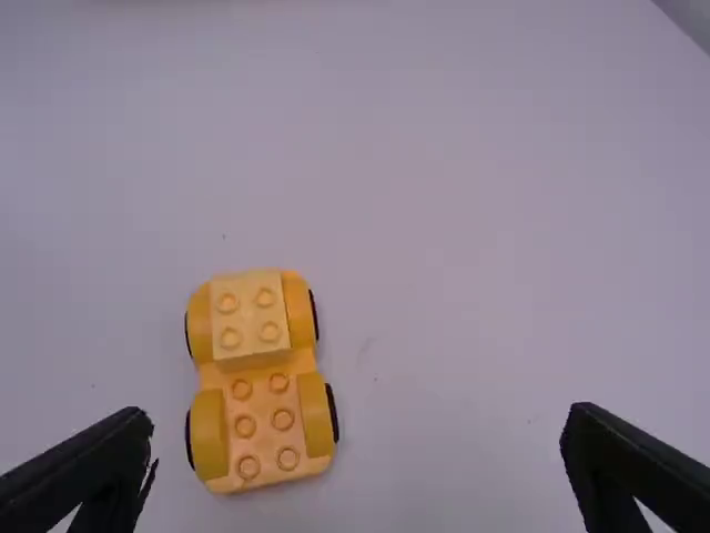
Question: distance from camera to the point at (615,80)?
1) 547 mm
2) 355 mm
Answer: 2

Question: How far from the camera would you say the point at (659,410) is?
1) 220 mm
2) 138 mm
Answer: 1

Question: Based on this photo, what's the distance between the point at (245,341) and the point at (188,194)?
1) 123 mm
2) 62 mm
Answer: 1

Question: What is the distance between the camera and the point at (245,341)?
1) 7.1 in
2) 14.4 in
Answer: 1

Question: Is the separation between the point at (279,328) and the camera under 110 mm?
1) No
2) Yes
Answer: 1

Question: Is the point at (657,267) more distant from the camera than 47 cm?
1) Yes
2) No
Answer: 2

